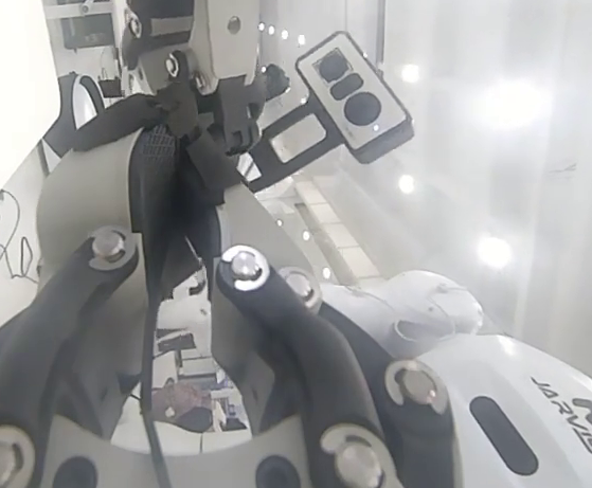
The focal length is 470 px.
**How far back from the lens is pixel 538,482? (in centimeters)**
46.1 cm.

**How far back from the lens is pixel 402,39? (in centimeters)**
581.6 cm.

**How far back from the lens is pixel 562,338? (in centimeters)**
525.5 cm.

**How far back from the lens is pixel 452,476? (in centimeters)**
7.7 cm.

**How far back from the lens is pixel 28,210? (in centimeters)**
213.4 cm.

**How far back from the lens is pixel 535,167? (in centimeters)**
491.2 cm.

